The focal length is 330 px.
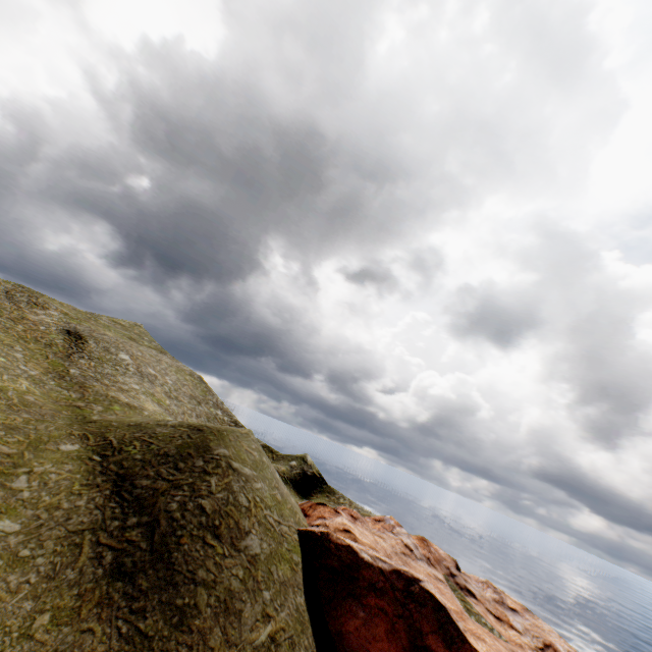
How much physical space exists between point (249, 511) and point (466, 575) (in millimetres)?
31995

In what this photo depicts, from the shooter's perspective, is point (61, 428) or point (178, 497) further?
point (61, 428)

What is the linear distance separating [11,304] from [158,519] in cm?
4464

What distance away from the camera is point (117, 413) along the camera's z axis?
31.2m

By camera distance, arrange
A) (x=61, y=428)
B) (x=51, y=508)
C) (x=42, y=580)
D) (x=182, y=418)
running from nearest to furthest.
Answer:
(x=42, y=580)
(x=51, y=508)
(x=61, y=428)
(x=182, y=418)

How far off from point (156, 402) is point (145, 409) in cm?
732

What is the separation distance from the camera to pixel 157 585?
16.4 m

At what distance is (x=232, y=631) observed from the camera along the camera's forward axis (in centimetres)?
1658

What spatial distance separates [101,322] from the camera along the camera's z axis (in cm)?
6431

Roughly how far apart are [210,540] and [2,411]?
18.7 meters

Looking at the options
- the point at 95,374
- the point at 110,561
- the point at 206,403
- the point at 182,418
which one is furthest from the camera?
the point at 206,403

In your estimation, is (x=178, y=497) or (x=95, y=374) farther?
(x=95, y=374)

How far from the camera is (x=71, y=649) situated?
13281mm

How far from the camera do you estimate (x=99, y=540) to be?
17094 millimetres

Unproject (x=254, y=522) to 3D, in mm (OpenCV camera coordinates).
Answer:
(-4878, 13319, 22141)

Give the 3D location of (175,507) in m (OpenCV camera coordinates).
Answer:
(-9.18, 11.10, 19.91)

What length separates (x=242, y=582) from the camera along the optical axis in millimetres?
18688

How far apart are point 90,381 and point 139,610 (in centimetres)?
2781

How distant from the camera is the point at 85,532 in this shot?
17219 millimetres

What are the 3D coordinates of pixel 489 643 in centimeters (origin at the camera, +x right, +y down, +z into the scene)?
(1183, 2295, 2358)

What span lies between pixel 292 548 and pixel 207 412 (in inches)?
1381

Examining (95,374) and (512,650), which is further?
(95,374)

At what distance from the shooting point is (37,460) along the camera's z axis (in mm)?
20375
